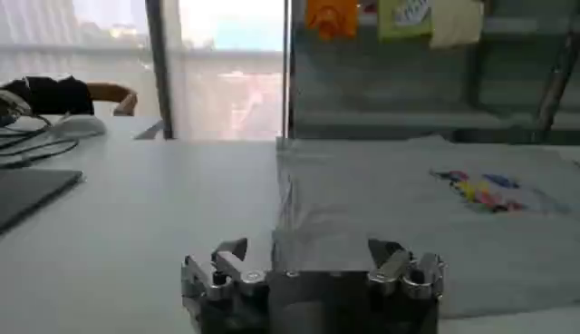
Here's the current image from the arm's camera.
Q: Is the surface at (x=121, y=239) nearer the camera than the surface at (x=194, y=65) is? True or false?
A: True
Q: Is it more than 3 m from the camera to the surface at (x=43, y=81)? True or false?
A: False
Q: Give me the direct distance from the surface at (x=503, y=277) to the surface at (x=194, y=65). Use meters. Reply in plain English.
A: My estimate is 1.72 m.
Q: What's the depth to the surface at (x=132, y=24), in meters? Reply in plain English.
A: Around 1.60 m.
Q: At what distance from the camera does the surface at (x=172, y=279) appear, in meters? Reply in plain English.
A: Approximately 0.27 m.
